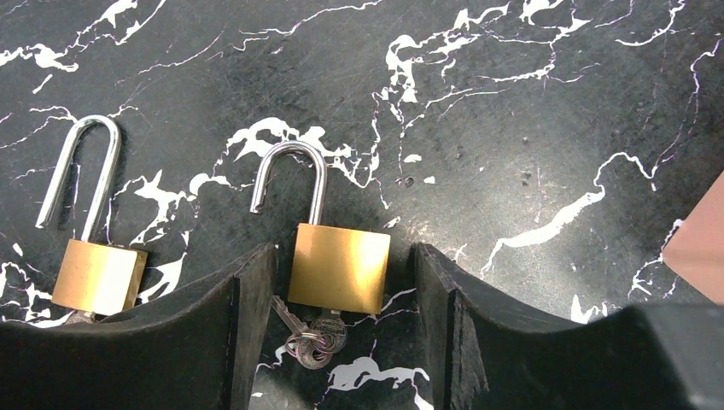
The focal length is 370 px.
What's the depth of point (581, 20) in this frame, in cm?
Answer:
16.3 cm.
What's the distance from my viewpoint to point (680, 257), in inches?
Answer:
5.7 in.
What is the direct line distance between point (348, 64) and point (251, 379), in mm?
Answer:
130 mm.
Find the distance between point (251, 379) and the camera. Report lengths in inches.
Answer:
4.5 in.
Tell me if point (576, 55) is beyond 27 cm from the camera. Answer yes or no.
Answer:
No.
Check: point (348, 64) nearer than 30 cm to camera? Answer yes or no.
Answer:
Yes.
